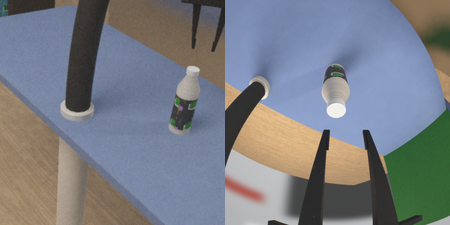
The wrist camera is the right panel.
So how far is the point at <338, 99> from the bottle @ <335, 90>?
a: 4.2 centimetres
b: 13.1 centimetres
c: 7.4 centimetres
d: 2.3 centimetres
Answer:
d: 2.3 centimetres
What is the direct line distance between the point at <333, 17> and the point at <365, 153>?
a: 428.3 centimetres
b: 148.9 centimetres
c: 87.8 centimetres
d: 252.5 centimetres
Answer:
d: 252.5 centimetres
Estimate the true distance between the point at <390, 116> and the point at <294, 123>.
a: 148.7 centimetres
b: 253.1 centimetres
c: 87.3 centimetres
Answer:
a: 148.7 centimetres
Depth estimate for the bottle @ <335, 90>, please.
a: 17.9 centimetres
b: 11.4 centimetres
Answer:
a: 17.9 centimetres
Measure the point at <348, 106> to the point at <309, 69>, straight line.
a: 27.4 centimetres
b: 13.3 centimetres
c: 19.1 centimetres
d: 9.2 centimetres
Answer:
c: 19.1 centimetres
